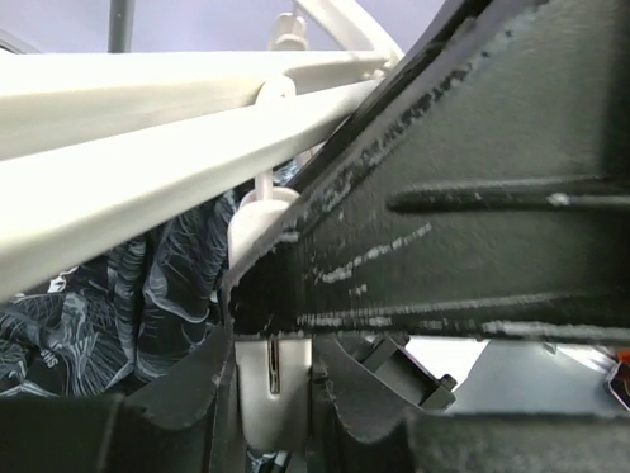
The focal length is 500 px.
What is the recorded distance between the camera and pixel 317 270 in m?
0.086

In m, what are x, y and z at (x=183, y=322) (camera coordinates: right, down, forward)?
(-0.081, 0.053, 0.296)

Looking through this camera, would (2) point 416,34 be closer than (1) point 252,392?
No

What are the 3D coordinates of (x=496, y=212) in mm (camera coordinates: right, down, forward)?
(30, -4, 84)

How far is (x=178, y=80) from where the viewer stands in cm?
7.3

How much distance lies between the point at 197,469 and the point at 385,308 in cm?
4.2

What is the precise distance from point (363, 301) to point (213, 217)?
0.633 feet

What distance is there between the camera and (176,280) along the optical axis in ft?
0.948

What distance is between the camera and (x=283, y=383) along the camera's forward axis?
3.82 inches

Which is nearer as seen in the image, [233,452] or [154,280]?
[233,452]

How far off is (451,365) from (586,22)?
322mm

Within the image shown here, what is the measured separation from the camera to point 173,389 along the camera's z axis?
8.3 cm

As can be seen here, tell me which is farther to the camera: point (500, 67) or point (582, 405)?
point (582, 405)

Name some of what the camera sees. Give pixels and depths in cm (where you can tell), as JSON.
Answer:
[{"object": "hanger", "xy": [69, 105]}, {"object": "small white clip", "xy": [273, 391], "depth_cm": 9.7}]

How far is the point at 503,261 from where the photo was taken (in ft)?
0.286

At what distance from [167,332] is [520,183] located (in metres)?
0.262

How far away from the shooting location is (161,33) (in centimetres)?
58.5

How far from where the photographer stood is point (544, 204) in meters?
0.083
